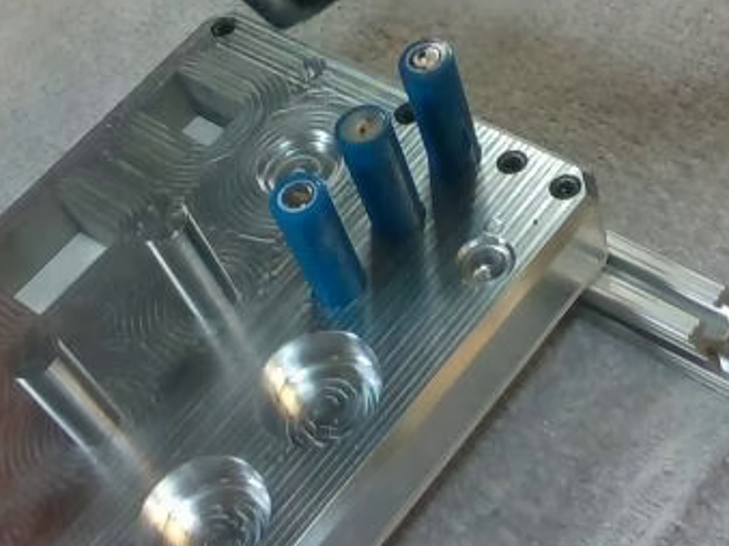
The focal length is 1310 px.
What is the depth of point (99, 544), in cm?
38.8
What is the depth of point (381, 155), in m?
0.400
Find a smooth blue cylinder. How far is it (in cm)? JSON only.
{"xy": [366, 134], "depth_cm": 39.6}
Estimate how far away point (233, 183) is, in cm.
46.0
